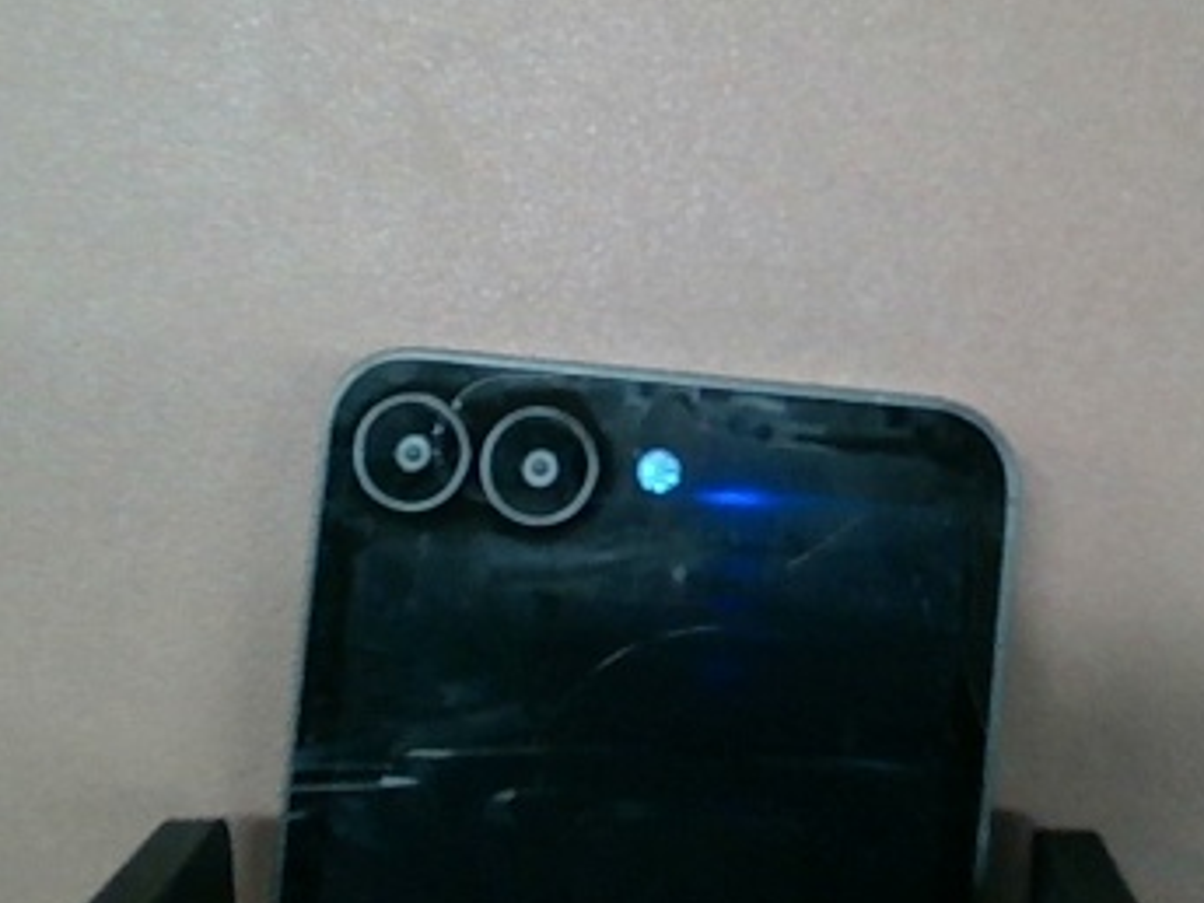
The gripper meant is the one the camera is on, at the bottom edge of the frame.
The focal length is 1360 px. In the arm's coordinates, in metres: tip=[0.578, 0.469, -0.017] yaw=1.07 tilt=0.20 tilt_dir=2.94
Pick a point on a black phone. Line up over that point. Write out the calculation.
Black phone: at (628, 768)
Spot straight below the gripper: (644, 862)
Error right in the picture ≈ 0.002 m
Error up in the picture ≈ 0.016 m
Picture right, in the arm's axes = (cos(yaw), sin(yaw)) = (cos(1.07), sin(1.07)) = (0.480, 0.877)
Picture up, in the arm's axes = (-sin(yaw), cos(yaw)) = (-0.877, 0.480)
Move = error right × picture right + error up × picture up = 0.002 × (0.480, 0.877) + 0.016 × (-0.877, 0.480) = (-0.013, 0.009) m
Goal = tip + move = (0.578, 0.469) + (-0.013, 0.009) = (0.565, 0.478) m
Distance to move = √((-0.013)² + 0.009²) = 0.016 m
Lined up to begin with (within 0.02 m)? 0.016 < 0.02, so yes
